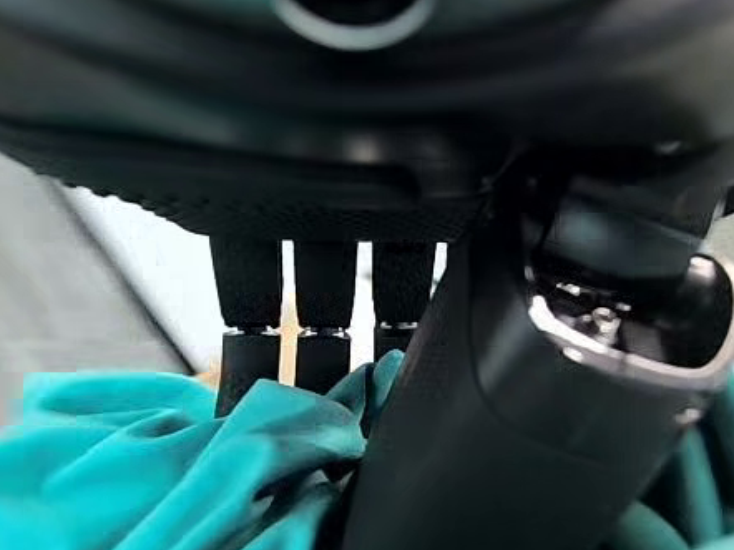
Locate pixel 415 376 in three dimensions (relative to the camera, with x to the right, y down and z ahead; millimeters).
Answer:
(7, 14, 70)

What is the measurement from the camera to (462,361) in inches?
2.41

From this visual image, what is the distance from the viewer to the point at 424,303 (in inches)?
6.01

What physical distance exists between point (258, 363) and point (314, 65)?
0.356 ft

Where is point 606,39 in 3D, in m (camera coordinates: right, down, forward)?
(0.021, -0.021, 0.048)

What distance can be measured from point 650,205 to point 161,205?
68 millimetres

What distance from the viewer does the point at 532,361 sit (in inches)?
2.17

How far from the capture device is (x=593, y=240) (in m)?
0.063

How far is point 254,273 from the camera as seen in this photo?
0.141m

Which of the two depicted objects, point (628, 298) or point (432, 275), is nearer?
point (628, 298)

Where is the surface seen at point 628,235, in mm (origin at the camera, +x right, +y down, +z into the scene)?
(32, -5, 63)

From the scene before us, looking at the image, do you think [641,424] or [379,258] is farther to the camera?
[379,258]

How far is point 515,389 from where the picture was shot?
5.6 centimetres

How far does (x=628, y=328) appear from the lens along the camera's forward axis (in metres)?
0.062

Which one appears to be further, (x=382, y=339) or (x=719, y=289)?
(x=382, y=339)

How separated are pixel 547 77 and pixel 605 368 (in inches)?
1.18

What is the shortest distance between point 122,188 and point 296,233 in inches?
1.46

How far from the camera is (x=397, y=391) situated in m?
0.074

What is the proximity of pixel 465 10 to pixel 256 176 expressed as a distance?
0.100 ft

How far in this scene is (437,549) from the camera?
6.6cm
